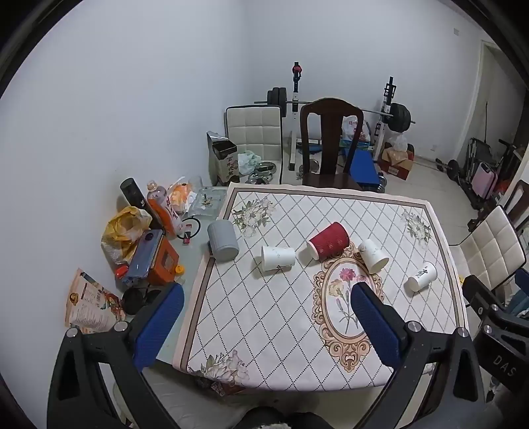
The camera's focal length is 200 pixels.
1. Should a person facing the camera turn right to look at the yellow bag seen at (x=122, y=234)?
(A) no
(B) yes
B
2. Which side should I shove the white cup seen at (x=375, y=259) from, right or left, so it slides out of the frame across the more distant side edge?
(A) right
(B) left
A
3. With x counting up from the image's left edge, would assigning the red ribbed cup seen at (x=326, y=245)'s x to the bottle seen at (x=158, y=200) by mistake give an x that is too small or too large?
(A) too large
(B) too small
A
